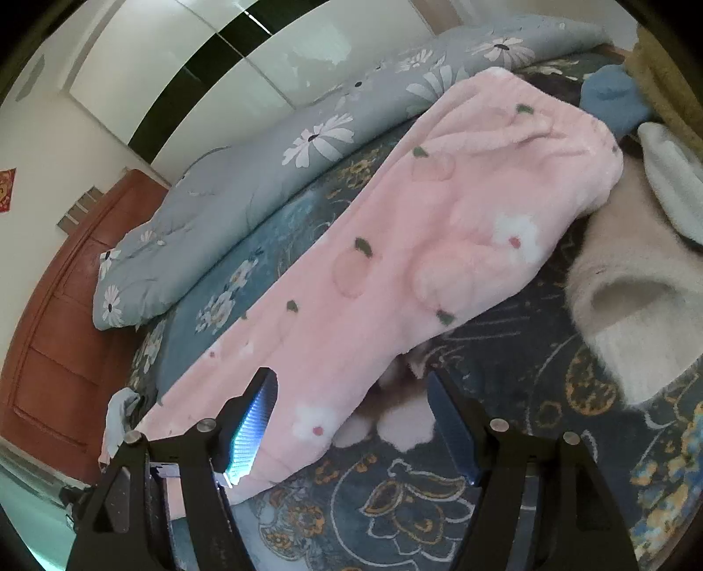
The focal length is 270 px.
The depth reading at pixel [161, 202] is 134.6 cm.
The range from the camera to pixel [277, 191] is 51.6 cm.
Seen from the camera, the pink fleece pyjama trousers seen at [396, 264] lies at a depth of 17.3 cm.
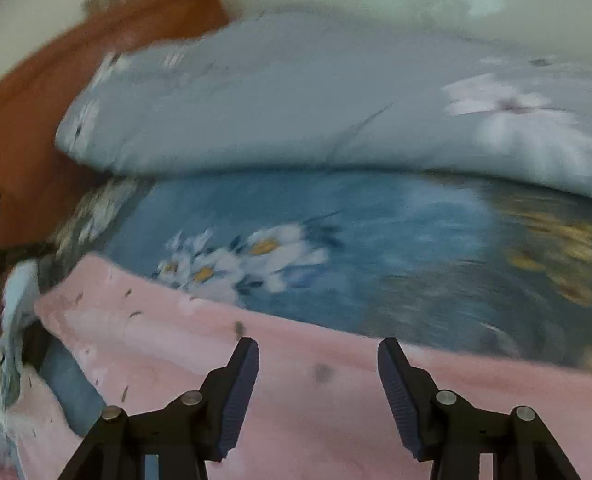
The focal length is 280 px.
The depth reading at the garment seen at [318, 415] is 15.7 cm.
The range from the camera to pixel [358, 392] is 15.9 cm.
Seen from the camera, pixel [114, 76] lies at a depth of 60.2 cm.
